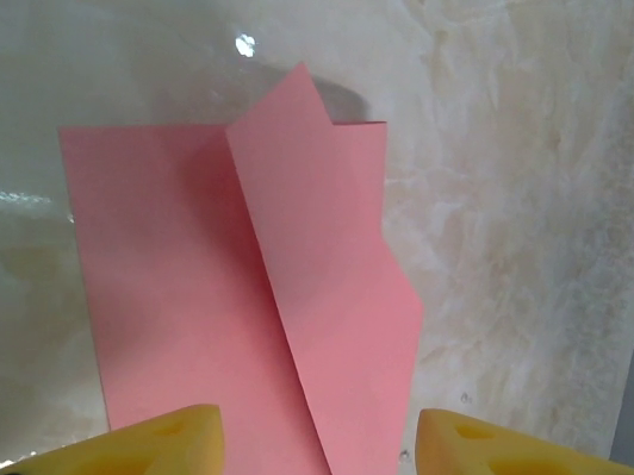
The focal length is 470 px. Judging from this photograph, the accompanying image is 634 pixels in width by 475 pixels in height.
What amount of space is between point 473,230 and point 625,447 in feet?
2.015

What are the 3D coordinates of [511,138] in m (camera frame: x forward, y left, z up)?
(0.227, -0.094, 0.048)

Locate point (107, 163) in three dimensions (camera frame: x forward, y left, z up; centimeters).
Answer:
(9.7, 4.3, 1.5)

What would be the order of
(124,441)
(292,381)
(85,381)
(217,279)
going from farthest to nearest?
(292,381) → (217,279) → (85,381) → (124,441)

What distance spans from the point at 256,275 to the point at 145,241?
34mm

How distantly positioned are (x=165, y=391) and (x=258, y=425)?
0.117ft

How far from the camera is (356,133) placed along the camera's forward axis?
0.143m

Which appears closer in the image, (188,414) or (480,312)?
(188,414)

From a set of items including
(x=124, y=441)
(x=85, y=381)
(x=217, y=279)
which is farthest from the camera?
(x=217, y=279)

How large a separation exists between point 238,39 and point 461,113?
10.9 cm

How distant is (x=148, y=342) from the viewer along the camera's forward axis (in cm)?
10.9

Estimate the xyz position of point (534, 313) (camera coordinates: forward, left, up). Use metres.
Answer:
(0.287, -0.134, -0.047)

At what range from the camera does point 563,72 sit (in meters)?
0.261

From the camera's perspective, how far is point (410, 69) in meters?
0.164

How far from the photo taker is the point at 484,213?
21.9 centimetres

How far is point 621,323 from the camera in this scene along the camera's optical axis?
1.565 ft

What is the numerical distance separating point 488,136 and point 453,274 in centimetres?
6.4

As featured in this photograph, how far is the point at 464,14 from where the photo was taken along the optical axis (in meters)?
0.182

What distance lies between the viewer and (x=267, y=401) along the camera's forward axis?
13.9cm

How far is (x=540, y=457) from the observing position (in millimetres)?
70

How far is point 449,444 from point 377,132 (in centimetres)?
10.1

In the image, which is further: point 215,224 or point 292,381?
point 292,381

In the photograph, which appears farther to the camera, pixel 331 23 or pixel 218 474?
pixel 331 23
